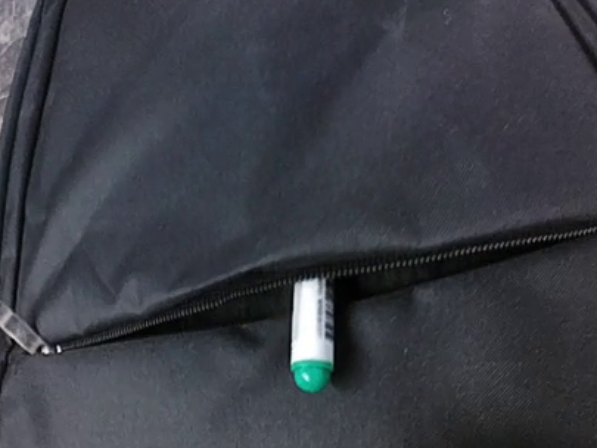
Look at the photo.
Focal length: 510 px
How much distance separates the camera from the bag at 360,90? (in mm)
It's about 162 mm away.
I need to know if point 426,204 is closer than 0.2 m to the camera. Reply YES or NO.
YES.
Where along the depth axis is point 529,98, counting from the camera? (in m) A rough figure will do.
That's 0.14 m.
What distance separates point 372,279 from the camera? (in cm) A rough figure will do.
The depth is 15 cm.
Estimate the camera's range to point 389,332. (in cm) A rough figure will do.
It's about 13 cm away.
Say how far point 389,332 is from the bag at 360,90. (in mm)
Around 79 mm.
